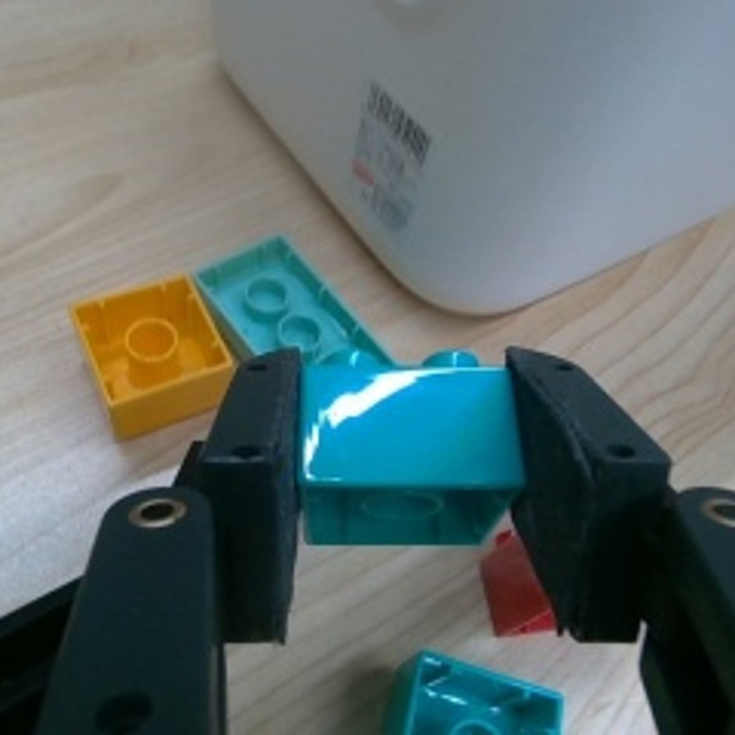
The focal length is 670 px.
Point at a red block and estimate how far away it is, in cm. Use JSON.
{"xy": [516, 592], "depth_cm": 15.7}
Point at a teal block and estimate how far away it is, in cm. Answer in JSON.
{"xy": [451, 696], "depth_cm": 13.8}
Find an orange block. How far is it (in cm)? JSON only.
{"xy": [148, 338], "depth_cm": 16.9}
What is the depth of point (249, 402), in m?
0.087
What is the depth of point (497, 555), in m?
0.166
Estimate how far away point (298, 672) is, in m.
0.152
